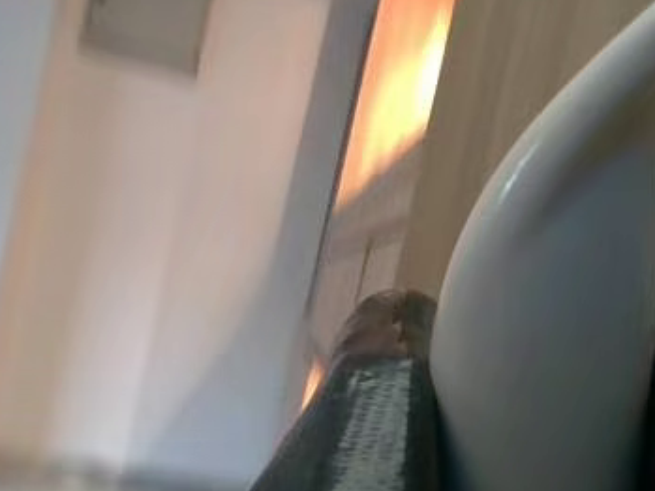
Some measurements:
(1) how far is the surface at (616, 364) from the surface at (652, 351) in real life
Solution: 0.006 metres
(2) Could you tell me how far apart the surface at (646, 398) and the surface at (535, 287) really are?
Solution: 0.016 metres
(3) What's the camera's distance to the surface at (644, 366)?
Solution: 0.066 metres
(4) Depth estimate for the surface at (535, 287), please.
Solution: 0.064 metres
